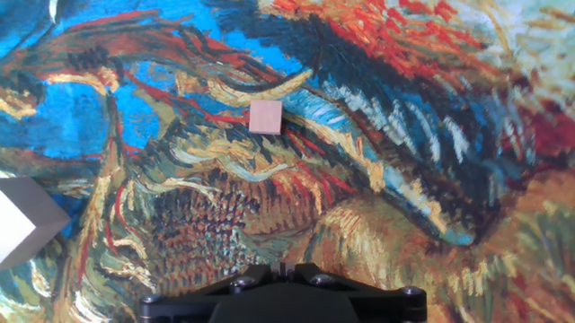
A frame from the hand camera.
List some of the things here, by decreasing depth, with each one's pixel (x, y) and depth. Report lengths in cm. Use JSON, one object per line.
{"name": "pink wooden cube", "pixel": [265, 116], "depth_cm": 37.7}
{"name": "white box", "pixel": [29, 217], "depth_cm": 34.6}

